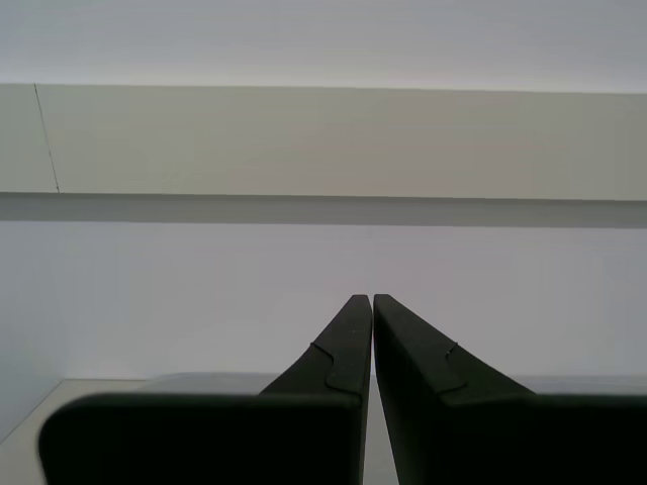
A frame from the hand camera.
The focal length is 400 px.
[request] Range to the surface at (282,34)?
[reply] Approx. 433 mm
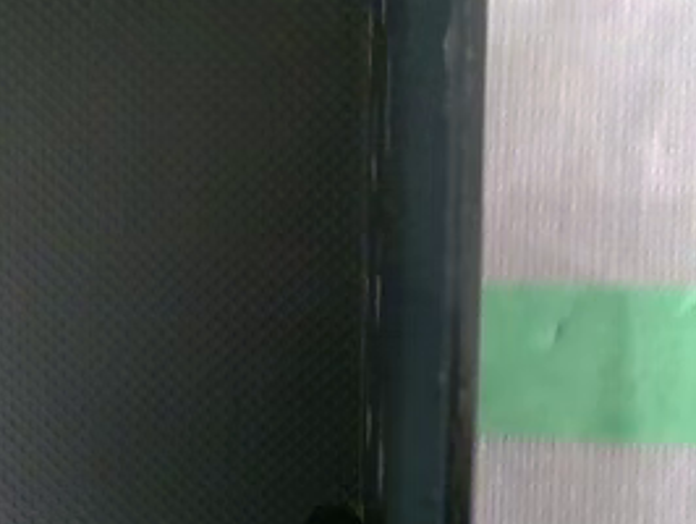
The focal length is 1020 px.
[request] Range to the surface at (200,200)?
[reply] Approx. 127 mm
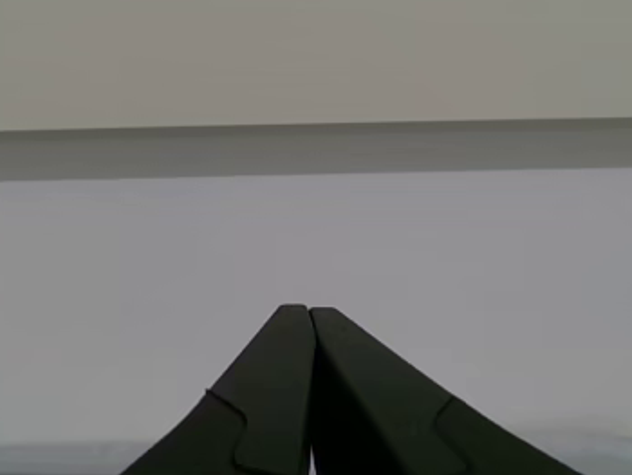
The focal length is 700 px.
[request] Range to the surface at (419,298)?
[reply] Approx. 574 mm
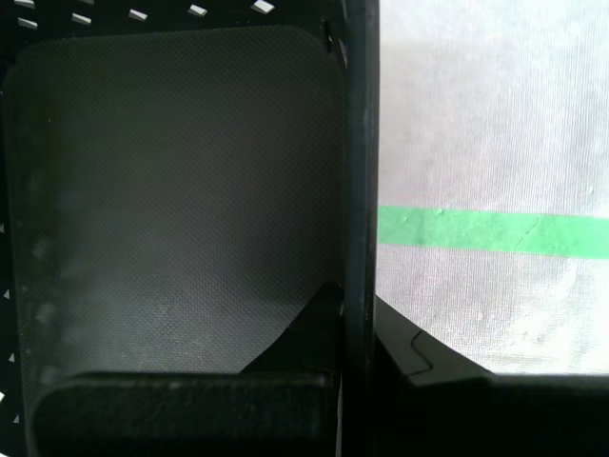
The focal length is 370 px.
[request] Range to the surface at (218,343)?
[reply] Approx. 151 mm
